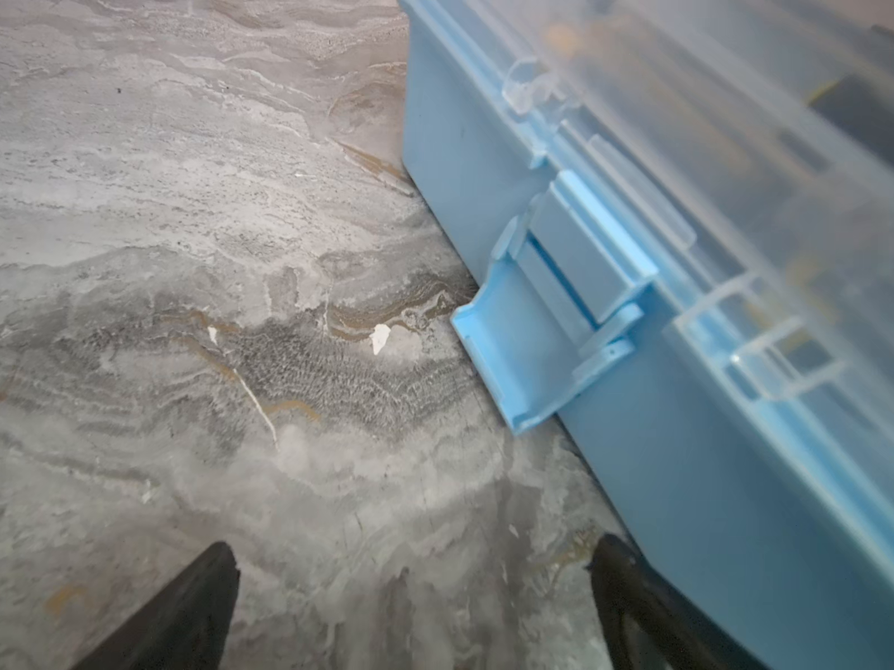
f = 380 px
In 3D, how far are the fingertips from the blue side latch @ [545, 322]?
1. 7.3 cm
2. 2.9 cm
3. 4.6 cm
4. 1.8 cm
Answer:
1
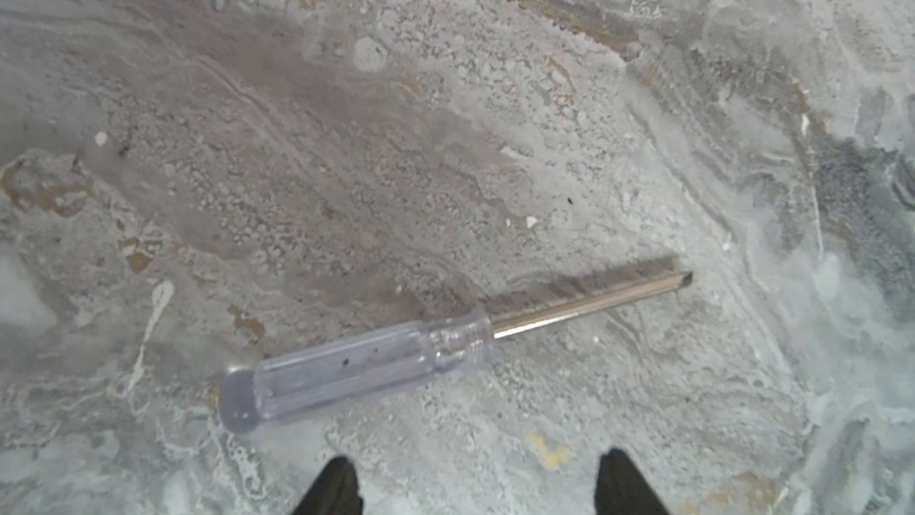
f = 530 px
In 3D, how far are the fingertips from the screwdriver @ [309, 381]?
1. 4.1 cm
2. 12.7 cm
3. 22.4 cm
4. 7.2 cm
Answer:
4
